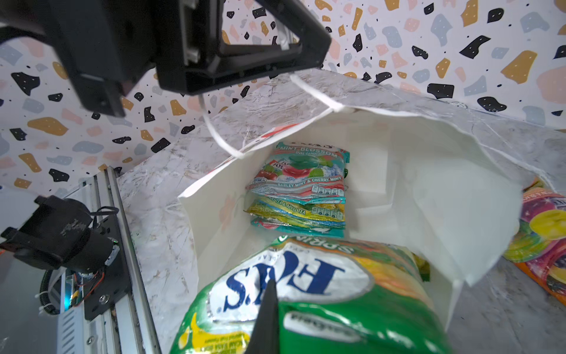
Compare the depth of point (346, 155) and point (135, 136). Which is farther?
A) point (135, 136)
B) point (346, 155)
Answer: A)
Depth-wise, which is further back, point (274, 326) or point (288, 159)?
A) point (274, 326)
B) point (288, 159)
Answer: B)
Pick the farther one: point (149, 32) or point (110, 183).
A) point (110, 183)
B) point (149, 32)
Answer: A)
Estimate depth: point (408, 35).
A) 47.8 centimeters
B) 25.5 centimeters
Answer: A)
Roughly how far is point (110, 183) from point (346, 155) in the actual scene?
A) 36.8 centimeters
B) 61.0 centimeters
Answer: B)
